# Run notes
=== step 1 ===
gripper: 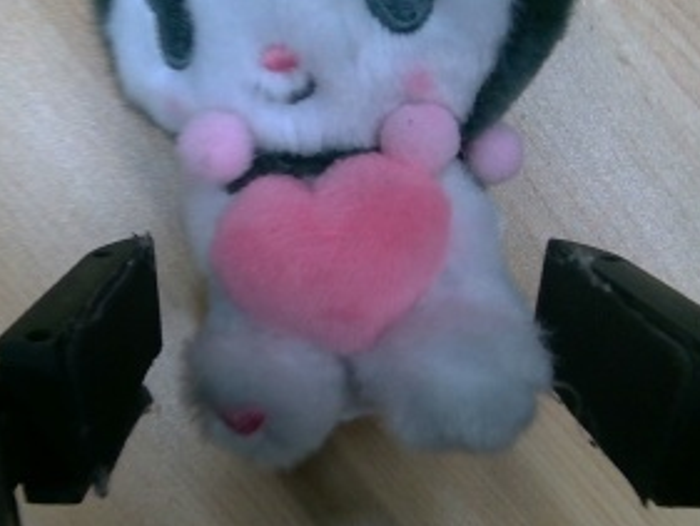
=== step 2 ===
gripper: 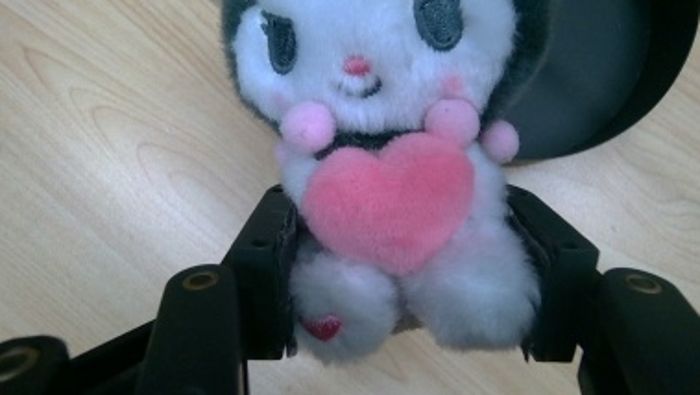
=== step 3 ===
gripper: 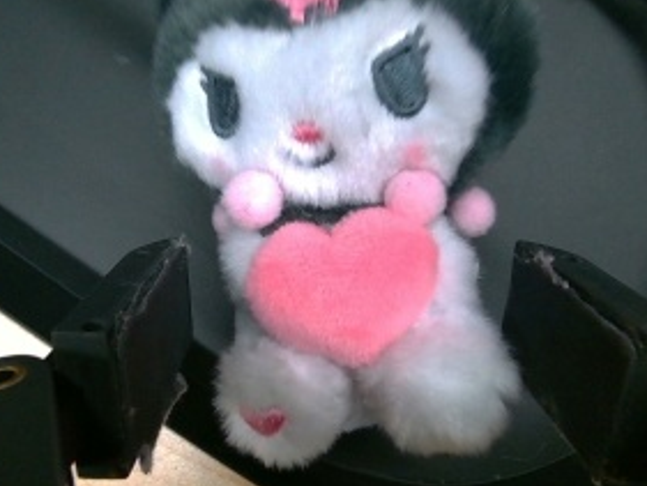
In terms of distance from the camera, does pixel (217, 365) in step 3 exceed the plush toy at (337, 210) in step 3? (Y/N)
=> Y.
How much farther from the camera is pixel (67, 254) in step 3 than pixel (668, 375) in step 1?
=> 6 cm.
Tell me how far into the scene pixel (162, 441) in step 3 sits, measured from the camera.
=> Approx. 13 cm.
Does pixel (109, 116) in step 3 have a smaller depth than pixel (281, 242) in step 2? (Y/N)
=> N.
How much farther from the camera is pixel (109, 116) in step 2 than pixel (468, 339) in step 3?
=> 12 cm.
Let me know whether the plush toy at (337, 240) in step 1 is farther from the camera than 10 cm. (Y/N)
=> N.
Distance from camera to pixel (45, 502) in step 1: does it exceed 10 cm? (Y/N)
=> N.
